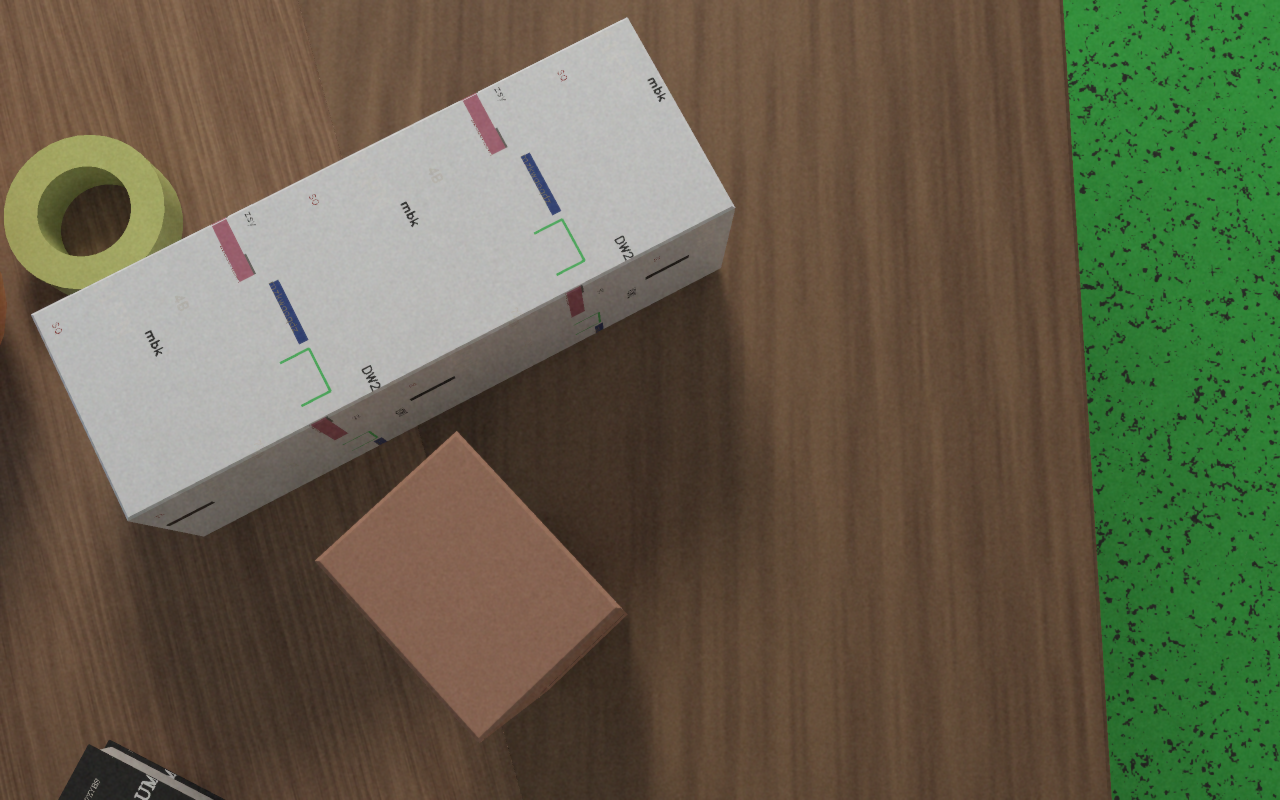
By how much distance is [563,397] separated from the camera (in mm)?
463

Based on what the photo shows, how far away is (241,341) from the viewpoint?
0.393 m

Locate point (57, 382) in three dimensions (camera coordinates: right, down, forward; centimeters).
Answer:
(-20.3, -0.6, 46.2)

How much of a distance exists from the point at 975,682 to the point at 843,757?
0.051m

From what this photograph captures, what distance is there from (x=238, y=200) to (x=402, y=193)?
102 millimetres

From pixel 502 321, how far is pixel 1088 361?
3.150 ft

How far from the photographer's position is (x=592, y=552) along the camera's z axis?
1.489 feet

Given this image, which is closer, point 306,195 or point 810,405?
point 306,195

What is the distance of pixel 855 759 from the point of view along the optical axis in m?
0.443

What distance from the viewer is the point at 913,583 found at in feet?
1.484

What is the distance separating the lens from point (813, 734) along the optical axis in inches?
17.48

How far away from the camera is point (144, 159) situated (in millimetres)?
456

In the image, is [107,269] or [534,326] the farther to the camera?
[107,269]

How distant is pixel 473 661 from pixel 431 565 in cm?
2.0

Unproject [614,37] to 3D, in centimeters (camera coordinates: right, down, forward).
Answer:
(-0.8, -11.2, 40.9)

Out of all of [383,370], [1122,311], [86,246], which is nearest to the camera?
[383,370]

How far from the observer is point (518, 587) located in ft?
0.831
